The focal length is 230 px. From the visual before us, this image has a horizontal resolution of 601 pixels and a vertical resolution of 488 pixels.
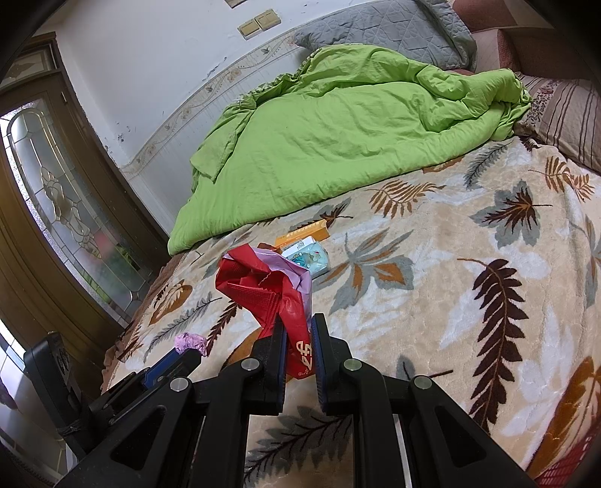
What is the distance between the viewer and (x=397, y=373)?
0.557 ft

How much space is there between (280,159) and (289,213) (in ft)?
0.51

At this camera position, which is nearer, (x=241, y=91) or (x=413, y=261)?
(x=413, y=261)

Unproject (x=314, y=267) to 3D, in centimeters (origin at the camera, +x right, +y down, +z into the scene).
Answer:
(2.7, 1.2, 33.4)

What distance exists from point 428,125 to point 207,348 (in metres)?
0.71

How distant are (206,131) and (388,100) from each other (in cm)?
80.4

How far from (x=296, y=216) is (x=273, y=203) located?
0.08m

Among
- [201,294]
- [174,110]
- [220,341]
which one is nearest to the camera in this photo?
[220,341]

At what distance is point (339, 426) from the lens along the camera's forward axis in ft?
0.52

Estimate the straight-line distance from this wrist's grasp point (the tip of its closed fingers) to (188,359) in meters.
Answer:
0.12

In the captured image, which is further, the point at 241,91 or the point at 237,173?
the point at 241,91

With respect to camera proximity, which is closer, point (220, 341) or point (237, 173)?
point (220, 341)

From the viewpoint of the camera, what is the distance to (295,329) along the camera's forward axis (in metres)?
0.10

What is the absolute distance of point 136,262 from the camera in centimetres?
98.9

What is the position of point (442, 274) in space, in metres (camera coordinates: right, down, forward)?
(0.164, 0.017, 0.222)

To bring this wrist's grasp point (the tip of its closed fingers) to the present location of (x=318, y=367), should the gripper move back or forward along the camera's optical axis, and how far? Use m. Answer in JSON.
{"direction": "back", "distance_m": 0.053}

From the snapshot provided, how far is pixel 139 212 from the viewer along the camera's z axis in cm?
105.1

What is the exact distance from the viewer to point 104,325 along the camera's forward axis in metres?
0.72

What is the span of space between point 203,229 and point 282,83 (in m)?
0.61

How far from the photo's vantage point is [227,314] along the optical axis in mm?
375

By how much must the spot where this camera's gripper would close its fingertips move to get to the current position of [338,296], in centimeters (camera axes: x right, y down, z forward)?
(5.2, 1.1, 16.1)

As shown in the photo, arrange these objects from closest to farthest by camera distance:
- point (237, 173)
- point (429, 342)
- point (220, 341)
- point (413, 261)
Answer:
1. point (429, 342)
2. point (413, 261)
3. point (220, 341)
4. point (237, 173)

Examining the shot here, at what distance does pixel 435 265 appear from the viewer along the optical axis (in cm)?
23.5

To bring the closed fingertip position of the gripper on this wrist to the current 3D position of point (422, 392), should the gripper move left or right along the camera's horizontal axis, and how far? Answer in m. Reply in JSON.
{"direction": "right", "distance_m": 0.038}

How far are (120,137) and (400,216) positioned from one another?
1.47 meters

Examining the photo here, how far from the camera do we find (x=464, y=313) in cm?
17.3

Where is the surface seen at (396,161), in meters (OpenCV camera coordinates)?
(0.223, -0.218, 0.446)
